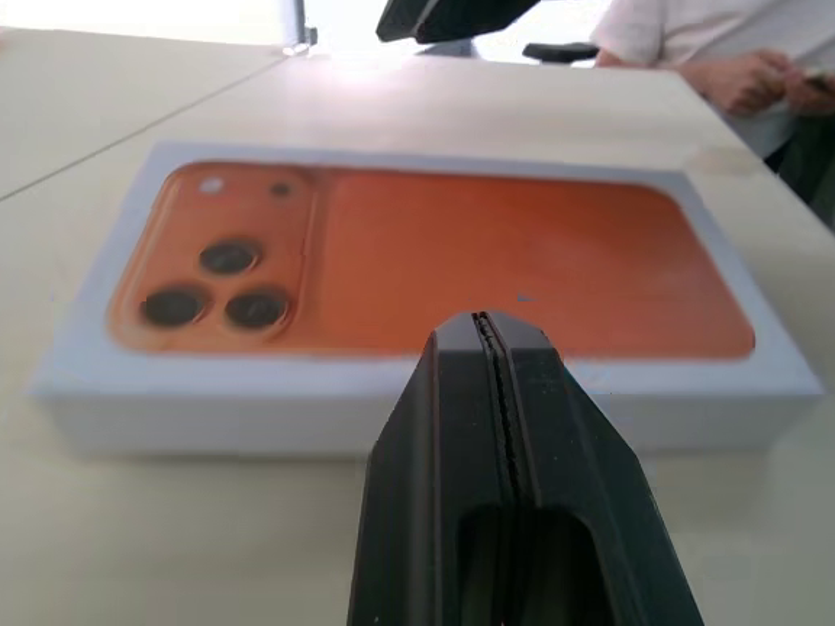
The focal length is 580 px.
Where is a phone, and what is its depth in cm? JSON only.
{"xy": [261, 260], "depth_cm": 16.5}
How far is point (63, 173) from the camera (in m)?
0.315
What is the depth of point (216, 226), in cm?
17.5
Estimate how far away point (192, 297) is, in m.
0.153
